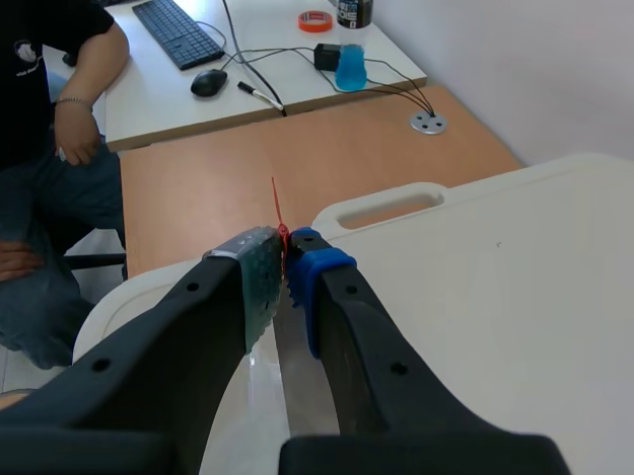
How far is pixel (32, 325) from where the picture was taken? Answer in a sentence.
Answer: The distance from the camera to pixel (32, 325) is 34.1in.
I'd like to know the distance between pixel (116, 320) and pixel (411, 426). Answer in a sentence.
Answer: Pixel (411, 426) lies at a distance from pixel (116, 320) of about 11.7in.
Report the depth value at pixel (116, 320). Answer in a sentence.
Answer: Pixel (116, 320) is at a depth of 11.8in.
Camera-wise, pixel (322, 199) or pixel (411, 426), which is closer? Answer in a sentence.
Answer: In this photo, of pixel (322, 199) and pixel (411, 426), the one closer to the camera is pixel (411, 426).
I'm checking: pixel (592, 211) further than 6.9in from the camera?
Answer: Yes
